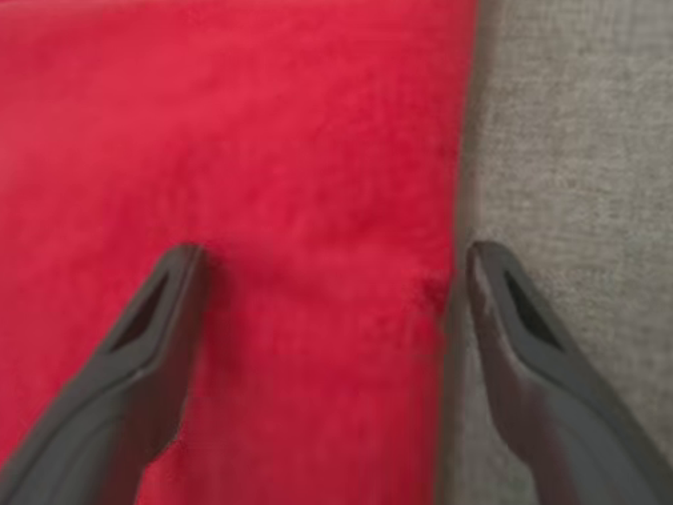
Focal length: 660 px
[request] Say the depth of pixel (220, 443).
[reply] 4.4 inches.
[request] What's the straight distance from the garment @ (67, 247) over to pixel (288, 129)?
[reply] 2.1 inches.
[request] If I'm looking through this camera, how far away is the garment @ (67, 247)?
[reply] 5.4 inches.
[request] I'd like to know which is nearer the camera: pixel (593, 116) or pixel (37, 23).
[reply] Pixel (593, 116).
